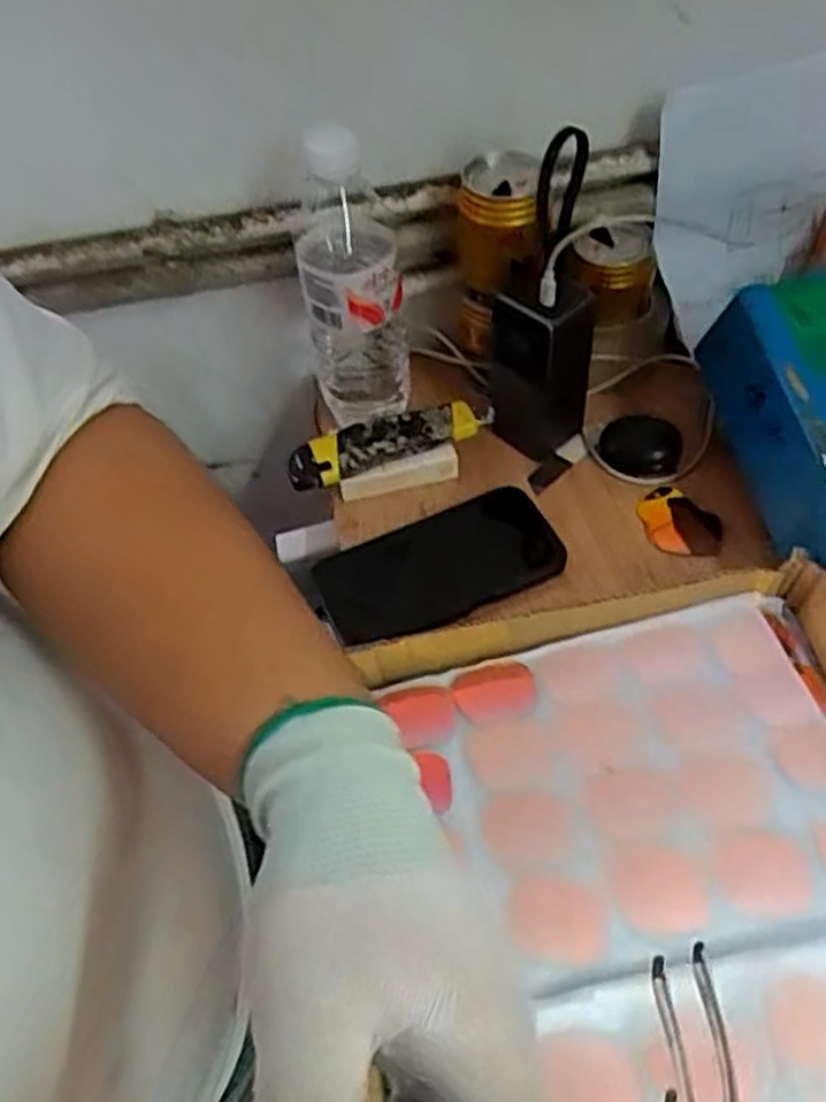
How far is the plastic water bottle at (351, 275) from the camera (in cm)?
60.3
